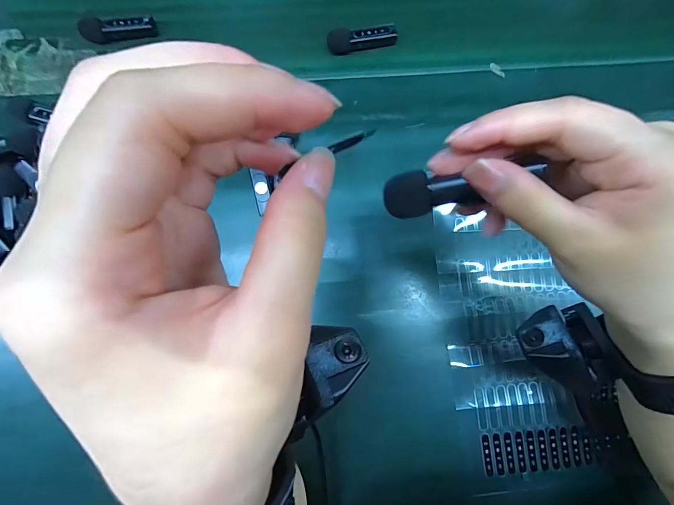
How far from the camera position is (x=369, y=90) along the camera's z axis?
32.4 cm

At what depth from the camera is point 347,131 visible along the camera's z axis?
0.322m

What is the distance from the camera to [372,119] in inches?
12.84

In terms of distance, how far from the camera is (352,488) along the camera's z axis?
287 mm

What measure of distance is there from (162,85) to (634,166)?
0.437ft

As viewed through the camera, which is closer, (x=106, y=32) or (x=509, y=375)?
(x=509, y=375)

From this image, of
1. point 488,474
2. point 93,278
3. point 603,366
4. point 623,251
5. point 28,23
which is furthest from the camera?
point 28,23

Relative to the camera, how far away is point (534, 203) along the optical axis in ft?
0.412

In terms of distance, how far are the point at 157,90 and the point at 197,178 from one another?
1.74 inches

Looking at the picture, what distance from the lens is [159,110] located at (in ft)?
0.205

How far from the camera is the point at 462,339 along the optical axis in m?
0.299

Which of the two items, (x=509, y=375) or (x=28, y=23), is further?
(x=28, y=23)

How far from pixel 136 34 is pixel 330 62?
0.591ft

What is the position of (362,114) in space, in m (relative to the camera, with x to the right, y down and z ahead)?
(0.024, -0.123, 0.326)

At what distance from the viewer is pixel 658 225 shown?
116mm

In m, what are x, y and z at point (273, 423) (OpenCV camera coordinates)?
(-0.014, 0.038, 0.081)

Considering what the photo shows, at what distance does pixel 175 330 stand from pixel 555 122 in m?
0.127

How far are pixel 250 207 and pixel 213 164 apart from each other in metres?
0.206

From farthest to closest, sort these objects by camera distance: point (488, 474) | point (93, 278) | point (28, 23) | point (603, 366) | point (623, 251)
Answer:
point (28, 23)
point (488, 474)
point (603, 366)
point (623, 251)
point (93, 278)

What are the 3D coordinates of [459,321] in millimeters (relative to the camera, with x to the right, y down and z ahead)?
(104, 58, 302)

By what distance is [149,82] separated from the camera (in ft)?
0.205

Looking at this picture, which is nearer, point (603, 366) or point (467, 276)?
point (603, 366)

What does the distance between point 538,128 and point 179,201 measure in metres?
0.115
